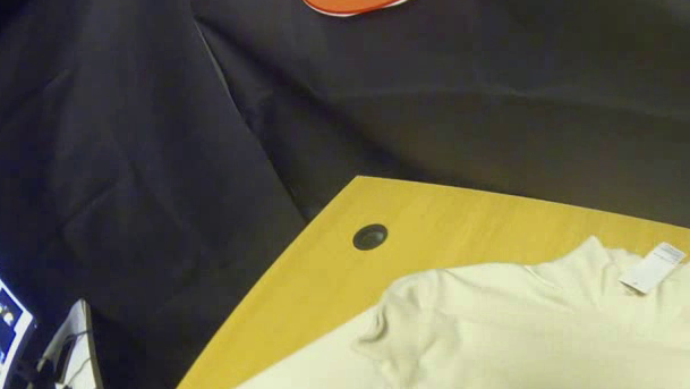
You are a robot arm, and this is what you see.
Operator: Find the garment. Give the pixel, then the depth in metres.
Robot: [568, 362], 0.241 meters
